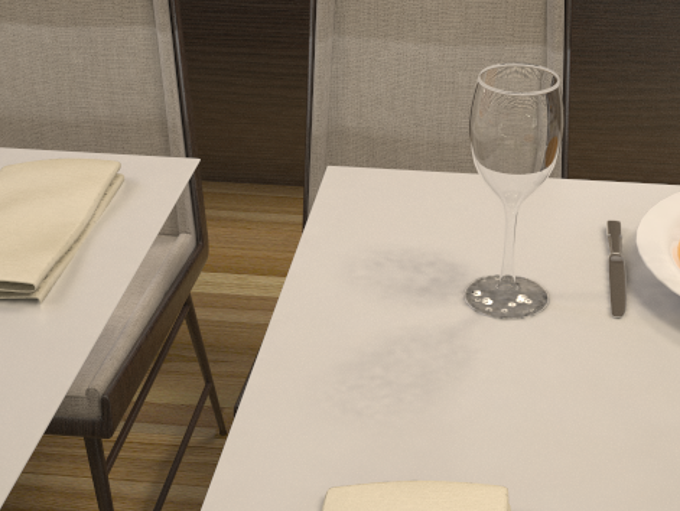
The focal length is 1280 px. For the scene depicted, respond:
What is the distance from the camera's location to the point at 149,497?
2.16 m

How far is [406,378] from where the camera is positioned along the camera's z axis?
113 cm

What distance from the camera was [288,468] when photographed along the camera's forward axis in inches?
40.4

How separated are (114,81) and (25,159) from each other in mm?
402

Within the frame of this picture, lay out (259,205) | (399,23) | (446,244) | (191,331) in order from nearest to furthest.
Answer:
1. (446,244)
2. (399,23)
3. (191,331)
4. (259,205)

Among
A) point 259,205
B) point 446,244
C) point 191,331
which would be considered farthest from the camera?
point 259,205

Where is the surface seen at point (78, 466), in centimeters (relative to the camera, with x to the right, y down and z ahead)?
(-45, 36, 224)

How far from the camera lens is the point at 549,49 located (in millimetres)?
1786

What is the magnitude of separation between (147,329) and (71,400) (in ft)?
0.59

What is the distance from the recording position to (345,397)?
111 cm

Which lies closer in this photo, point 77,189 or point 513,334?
point 513,334

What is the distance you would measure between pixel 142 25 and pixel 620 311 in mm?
942

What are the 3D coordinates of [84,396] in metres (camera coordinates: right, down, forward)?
(-0.31, 0.17, 1.60)

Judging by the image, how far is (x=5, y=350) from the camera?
3.87 ft

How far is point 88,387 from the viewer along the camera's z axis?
1597mm

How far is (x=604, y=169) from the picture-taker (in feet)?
9.89

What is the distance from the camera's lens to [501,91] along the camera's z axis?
1106mm

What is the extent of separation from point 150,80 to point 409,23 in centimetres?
39

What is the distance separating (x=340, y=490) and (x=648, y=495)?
0.24 metres

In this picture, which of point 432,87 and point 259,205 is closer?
point 432,87

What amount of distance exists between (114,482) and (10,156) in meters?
0.83

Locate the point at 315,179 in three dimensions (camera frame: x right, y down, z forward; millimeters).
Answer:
(-36, -113, 1909)

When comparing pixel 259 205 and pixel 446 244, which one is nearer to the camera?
pixel 446 244
